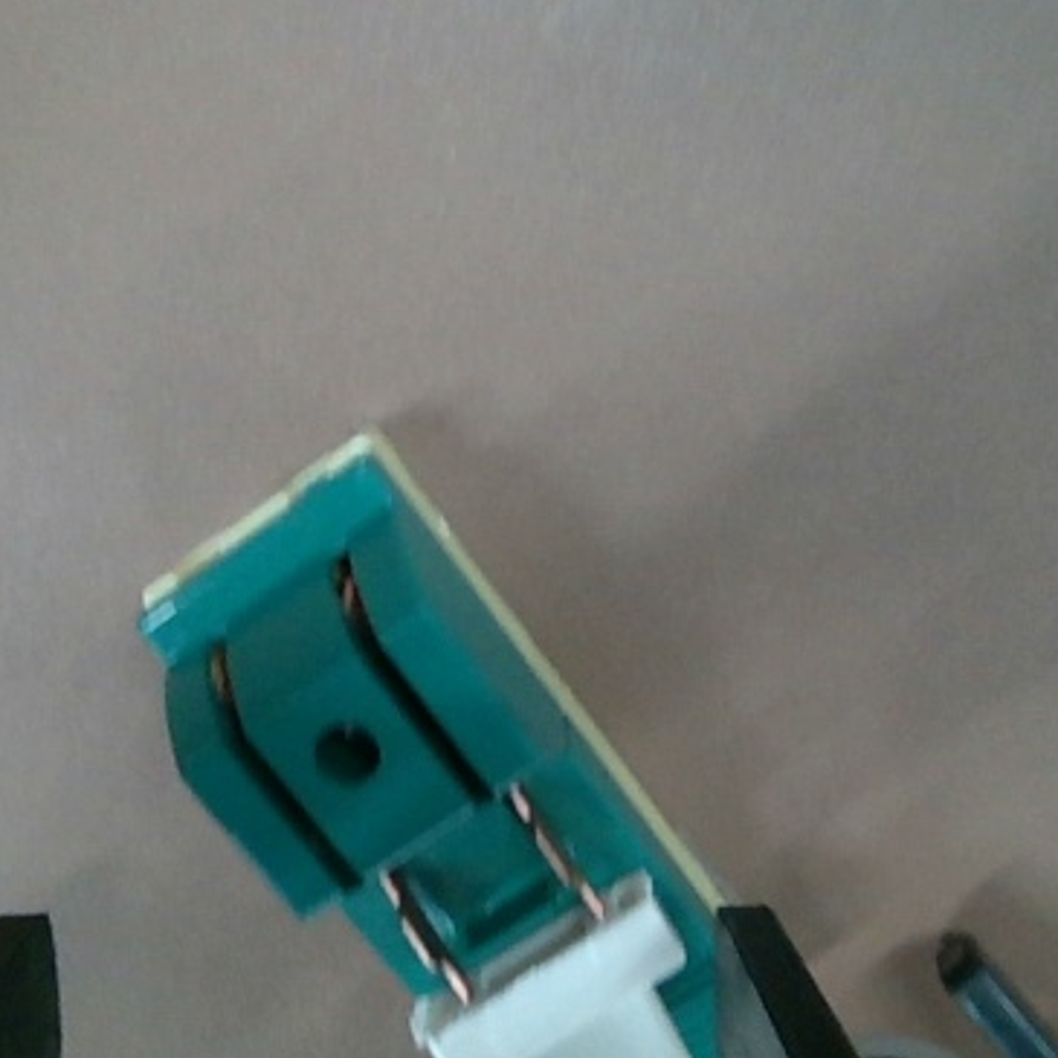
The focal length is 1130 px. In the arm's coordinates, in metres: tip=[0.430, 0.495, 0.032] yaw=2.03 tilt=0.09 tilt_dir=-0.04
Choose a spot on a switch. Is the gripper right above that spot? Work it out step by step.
Switch: pixel (398, 778)
Going straight down, the gripper lands at: (388, 928)
Error right in the picture ≈ 0.003 m
Error up in the picture ≈ 0.029 m
Picture right, in the arm's axes = (cos(yaw), sin(yaw)) = (cos(2.03), sin(2.03)) = (-0.443, 0.896)
Picture up, in the arm's axes = (-sin(yaw), cos(yaw)) = (-0.896, -0.443)
Move = error right × picture right + error up × picture up = 0.003 × (-0.443, 0.896) + 0.029 × (-0.896, -0.443) = (-0.027, -0.010) m
New position = tip + move = (0.430, 0.495) + (-0.027, -0.010) = (0.403, 0.485) m
Distance to move = √((-0.027)² + (-0.010)²) = 0.029 m
Lined up (within 0.02 m)? 0.029 ≥ 0.02, so no
